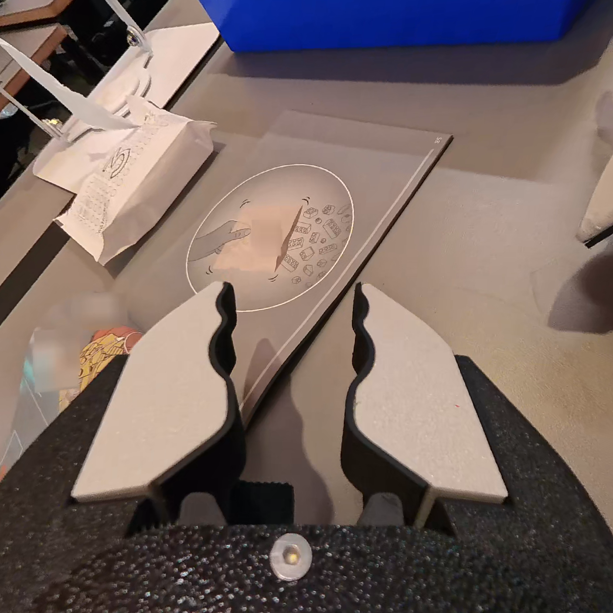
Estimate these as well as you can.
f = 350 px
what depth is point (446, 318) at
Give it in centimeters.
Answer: 15.2
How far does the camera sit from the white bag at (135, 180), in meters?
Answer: 0.244
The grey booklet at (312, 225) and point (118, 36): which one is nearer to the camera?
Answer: grey booklet at (312, 225)
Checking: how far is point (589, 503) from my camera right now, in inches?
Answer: 2.4
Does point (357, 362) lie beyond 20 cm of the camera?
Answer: No
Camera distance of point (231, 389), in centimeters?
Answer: 7.9
